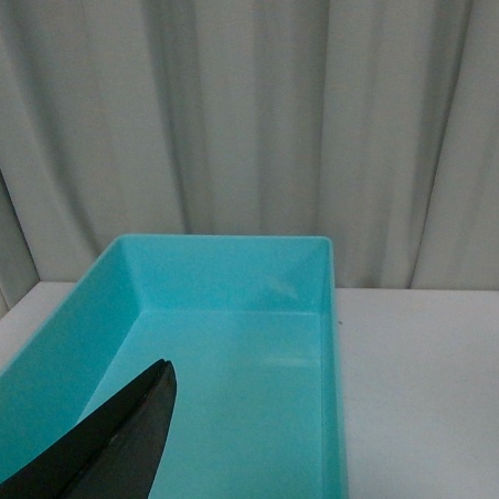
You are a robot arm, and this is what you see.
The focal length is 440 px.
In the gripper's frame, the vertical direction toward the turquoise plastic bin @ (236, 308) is down.
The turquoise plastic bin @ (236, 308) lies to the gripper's left.
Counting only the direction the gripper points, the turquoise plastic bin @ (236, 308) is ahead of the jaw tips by 0.361 meters.
